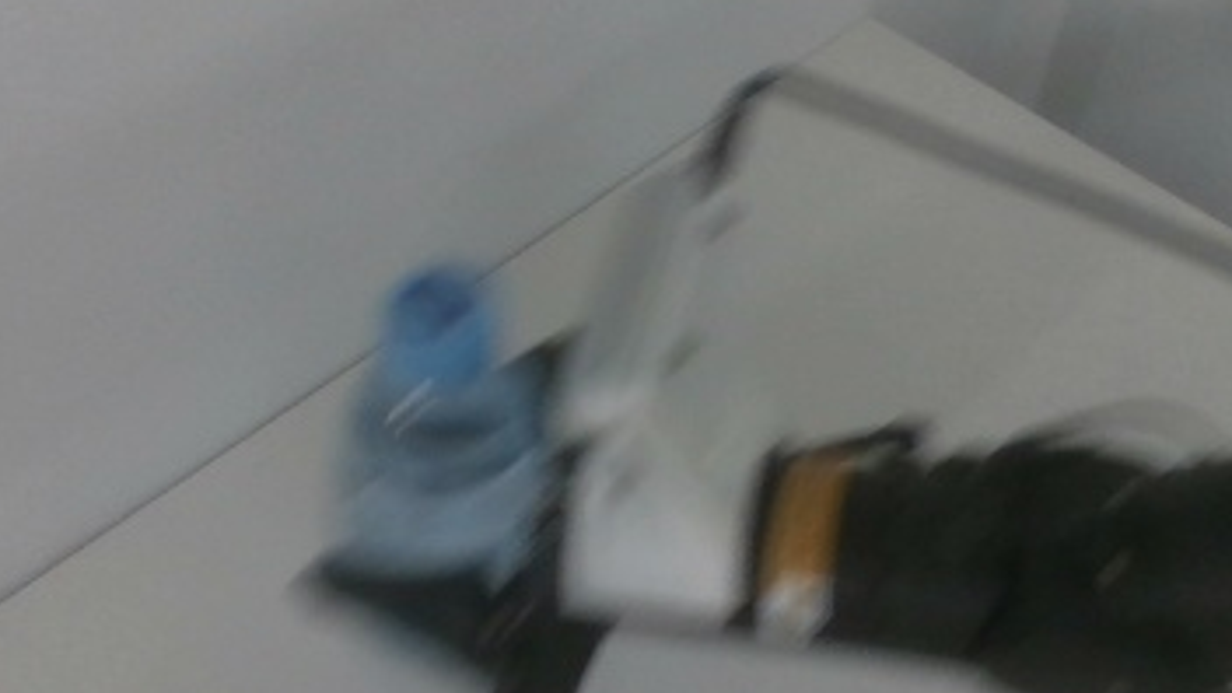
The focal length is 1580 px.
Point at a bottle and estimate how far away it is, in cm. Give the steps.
Position in the image: (446, 474)
Edges: (434, 574), (460, 267)
Apparent size = √((460 − 434)² + (574 − 267)²) = 308 px
True size ≈ 8.9 cm
Distance = focal length × true size / apparent size = 1580 × 8.9 / 308 = 45.7 cm
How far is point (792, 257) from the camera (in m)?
0.740
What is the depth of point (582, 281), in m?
0.740
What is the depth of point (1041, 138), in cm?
78.7
